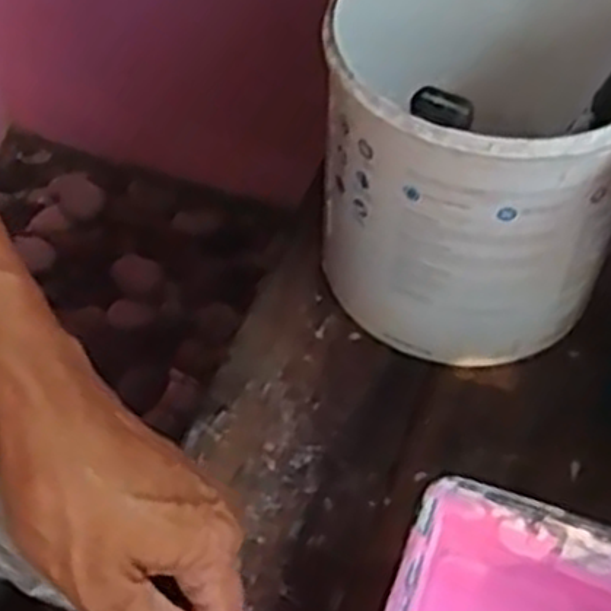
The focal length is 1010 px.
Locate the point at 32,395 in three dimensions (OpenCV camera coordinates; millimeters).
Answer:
(-88, 29, 321)

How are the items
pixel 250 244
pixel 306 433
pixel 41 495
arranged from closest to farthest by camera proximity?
pixel 41 495 < pixel 306 433 < pixel 250 244

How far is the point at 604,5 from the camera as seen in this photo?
0.582 m

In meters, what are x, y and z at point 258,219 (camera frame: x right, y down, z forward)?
(-0.079, -0.144, 1.674)

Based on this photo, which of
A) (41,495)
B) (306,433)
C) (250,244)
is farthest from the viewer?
(250,244)

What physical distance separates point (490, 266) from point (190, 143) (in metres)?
1.254

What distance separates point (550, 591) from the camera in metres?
0.526

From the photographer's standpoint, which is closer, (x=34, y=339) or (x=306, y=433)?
(x=34, y=339)

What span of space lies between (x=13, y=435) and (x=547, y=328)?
386 millimetres

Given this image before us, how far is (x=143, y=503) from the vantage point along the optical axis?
331 millimetres

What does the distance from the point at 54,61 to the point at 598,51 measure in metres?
1.332

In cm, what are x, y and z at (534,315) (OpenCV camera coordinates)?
(13.2, 0.5, 60.1)

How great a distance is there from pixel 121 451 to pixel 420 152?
234 mm

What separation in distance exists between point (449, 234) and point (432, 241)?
1.3 centimetres

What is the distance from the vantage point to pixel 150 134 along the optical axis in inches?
69.64

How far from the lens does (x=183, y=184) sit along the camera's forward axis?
70.67 inches

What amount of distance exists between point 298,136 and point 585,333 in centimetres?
103.3

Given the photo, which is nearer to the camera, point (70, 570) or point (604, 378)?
point (70, 570)

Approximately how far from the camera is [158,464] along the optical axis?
34.5cm

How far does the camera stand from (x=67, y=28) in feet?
5.607

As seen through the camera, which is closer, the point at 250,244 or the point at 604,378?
the point at 604,378

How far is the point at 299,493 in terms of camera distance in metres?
0.576

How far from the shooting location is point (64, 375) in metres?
0.332
